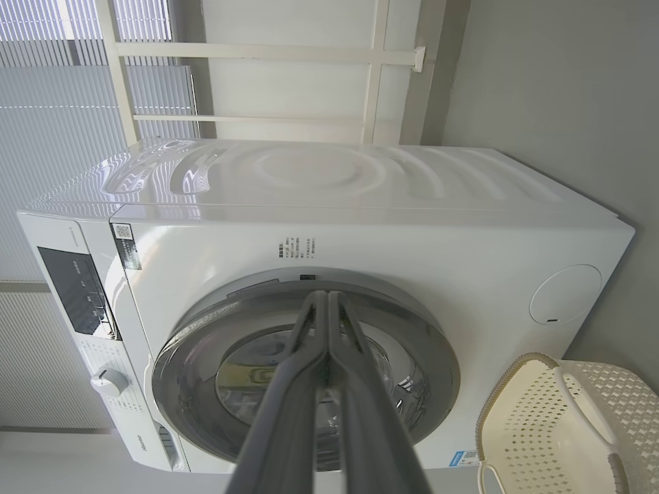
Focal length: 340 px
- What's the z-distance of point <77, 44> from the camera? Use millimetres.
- about 954 mm
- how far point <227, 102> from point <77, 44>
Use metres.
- about 0.477 m
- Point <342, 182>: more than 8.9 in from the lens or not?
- yes
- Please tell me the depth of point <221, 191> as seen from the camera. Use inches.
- about 17.3 in
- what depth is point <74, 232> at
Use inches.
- about 14.7 in
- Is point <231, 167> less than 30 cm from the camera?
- no
